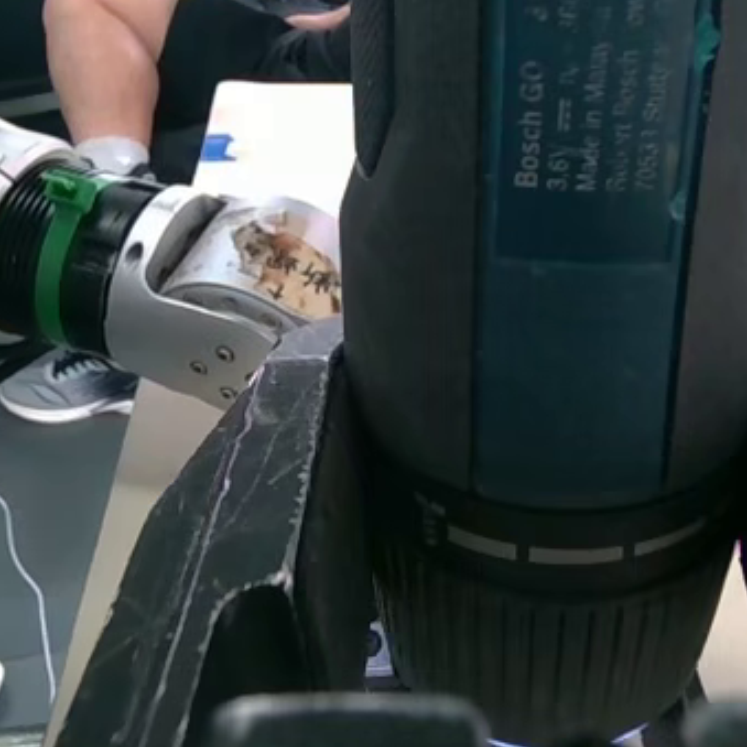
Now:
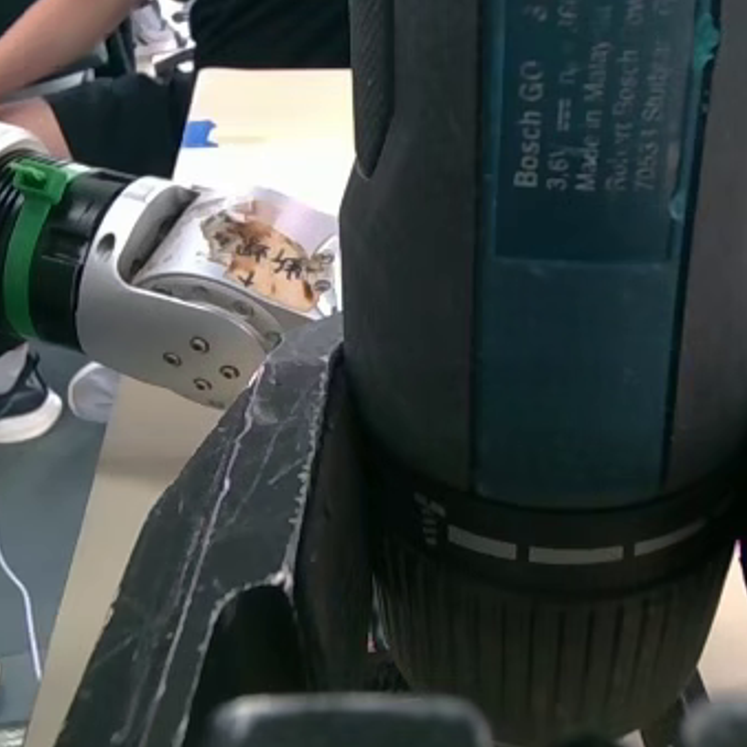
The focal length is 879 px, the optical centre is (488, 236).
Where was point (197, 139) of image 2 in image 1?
[215, 153]
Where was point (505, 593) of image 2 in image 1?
on the gripper
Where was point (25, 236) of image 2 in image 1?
[56, 245]
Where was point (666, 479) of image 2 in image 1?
on the gripper
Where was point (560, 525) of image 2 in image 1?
on the gripper
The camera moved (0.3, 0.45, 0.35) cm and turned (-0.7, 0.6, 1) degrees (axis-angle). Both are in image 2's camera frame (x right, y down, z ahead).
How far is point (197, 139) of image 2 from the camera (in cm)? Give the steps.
Same point in image 1: (215, 153)
Lens distortion: small
Without the rotation = (215, 153) rotated by (0.7, -0.6, -1) degrees = (203, 147)
Parallax in y = 147 - 139 = 8 px, too small to triangulate
Depth: about 50.4 cm
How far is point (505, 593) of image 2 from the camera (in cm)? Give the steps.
Same point in image 1: it moves with the camera, so can't triangulate
Depth: about 7.4 cm
